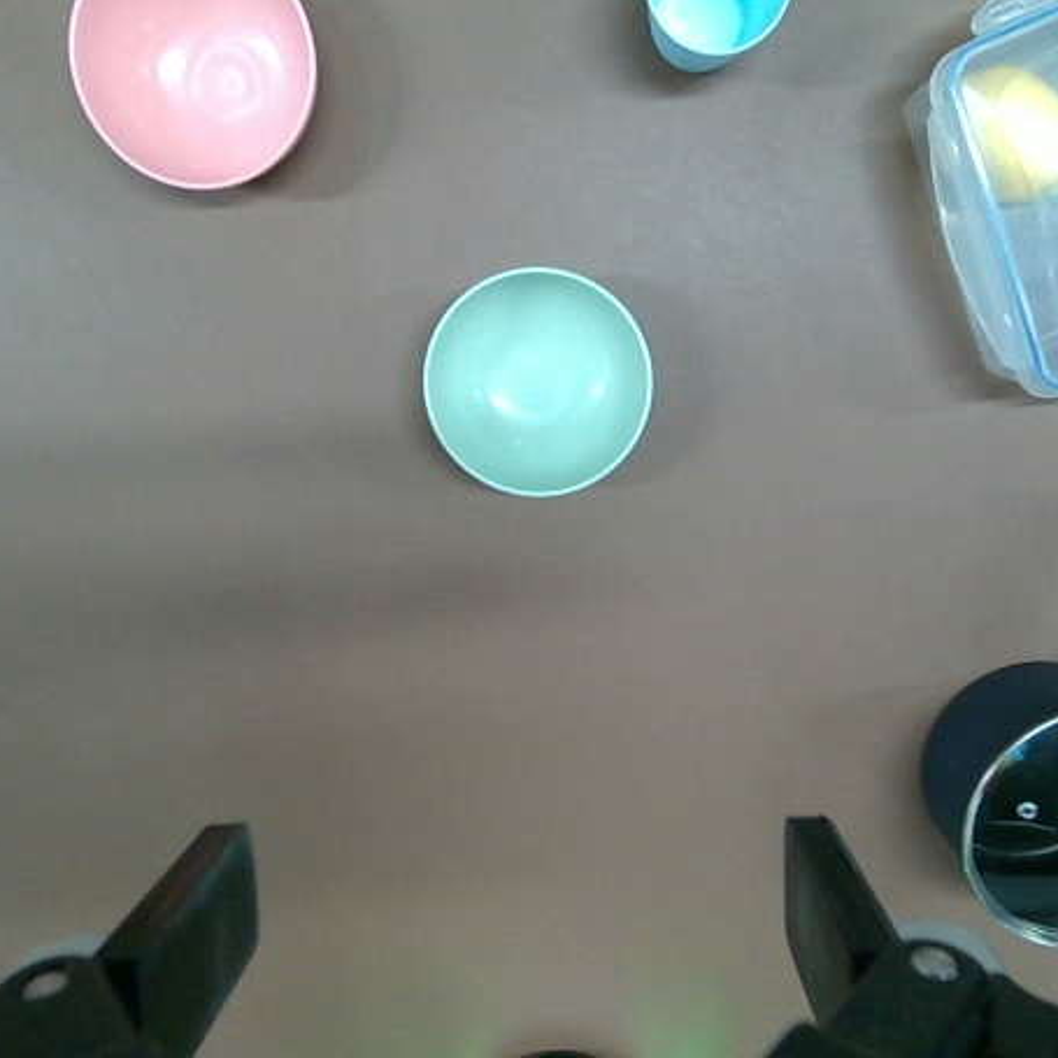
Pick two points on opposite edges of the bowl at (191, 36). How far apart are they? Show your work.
True span ≈ 13.2 cm
Edges: (70, 66), (315, 66)
Span in the image = 315 - 70 = 245 px
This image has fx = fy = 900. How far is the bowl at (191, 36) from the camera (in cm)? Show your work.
Distance from the camera = focal length · true span / span in the image = 900 · 13.2 / 245 = 48.5 cm
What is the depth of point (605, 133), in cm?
54.9
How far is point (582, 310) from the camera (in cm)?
55.5
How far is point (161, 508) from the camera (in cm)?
60.1
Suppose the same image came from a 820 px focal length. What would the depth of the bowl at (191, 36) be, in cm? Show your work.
Distance from the camera = focal length · true span / span in the image = 820 · 13.2 / 245 = 44.2 cm
